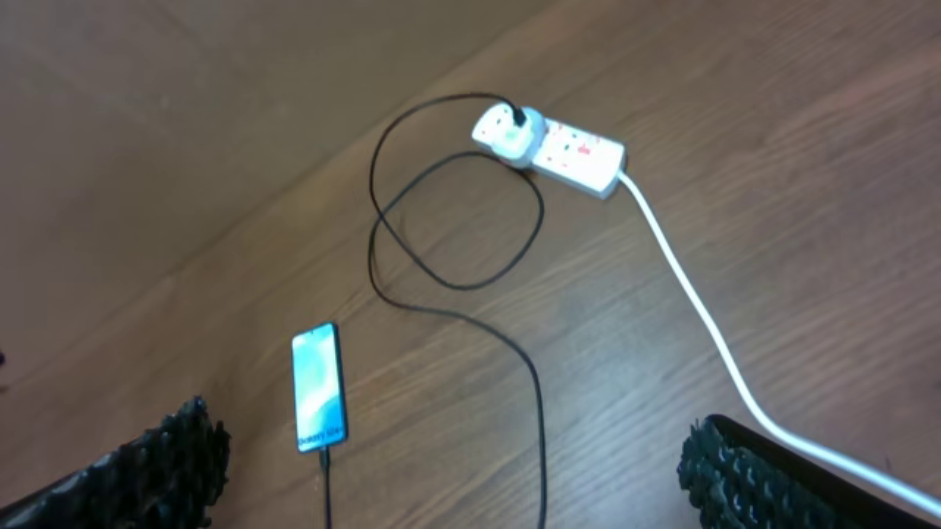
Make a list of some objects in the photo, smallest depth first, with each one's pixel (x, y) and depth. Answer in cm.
- white plug adapter: [591, 163]; 55.8 cm
- white power strip: [591, 163]; 55.8 cm
- smartphone: [321, 416]; 61.0 cm

